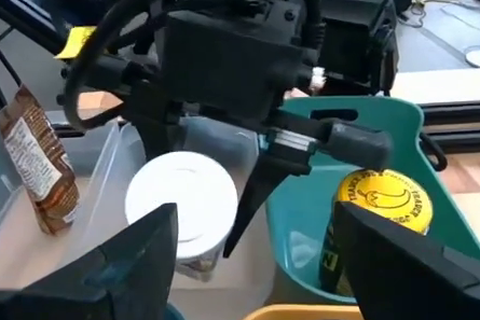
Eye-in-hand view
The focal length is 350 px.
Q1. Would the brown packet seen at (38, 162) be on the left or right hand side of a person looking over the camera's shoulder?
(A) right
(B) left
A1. B

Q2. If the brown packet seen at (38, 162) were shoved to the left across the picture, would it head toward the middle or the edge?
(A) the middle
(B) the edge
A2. B

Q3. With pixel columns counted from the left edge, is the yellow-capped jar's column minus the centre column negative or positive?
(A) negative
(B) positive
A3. B

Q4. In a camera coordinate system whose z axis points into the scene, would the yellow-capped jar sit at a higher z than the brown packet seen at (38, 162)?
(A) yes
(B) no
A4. B

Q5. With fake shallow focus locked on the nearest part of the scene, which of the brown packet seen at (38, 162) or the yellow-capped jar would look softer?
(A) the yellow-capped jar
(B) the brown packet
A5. B

